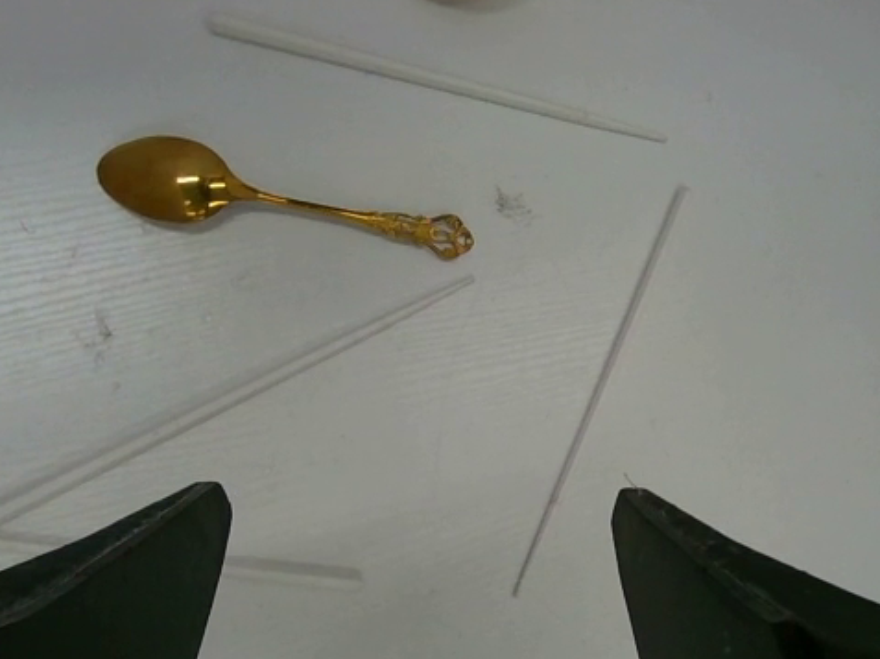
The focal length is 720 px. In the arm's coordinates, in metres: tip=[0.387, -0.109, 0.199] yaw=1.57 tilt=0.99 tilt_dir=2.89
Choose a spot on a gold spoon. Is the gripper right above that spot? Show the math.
Gold spoon: pixel (166, 178)
Going straight down, the gripper lands at: (289, 481)
Error right in the image ≈ -0.054 m
Error up in the image ≈ 0.124 m
Image right, in the arm's axes = (cos(yaw), sin(yaw)) = (cos(1.57), sin(1.57)) = (0.001, 1.000)
Image up, in the arm's axes = (-sin(yaw), cos(yaw)) = (-1.000, 0.001)
Move = error right * image right + error up * image up = -0.054 * (0.001, 1.000) + 0.124 * (-1.000, 0.001) = (-0.124, -0.054) m
Target = tip + move = (0.387, -0.109) + (-0.124, -0.054) = (0.263, -0.163) m
Distance to move = sqrt((-0.124)^2 + (-0.054)^2) = 0.135 m
Lined up (within 0.02 m)? 0.135 >= 0.02, so no
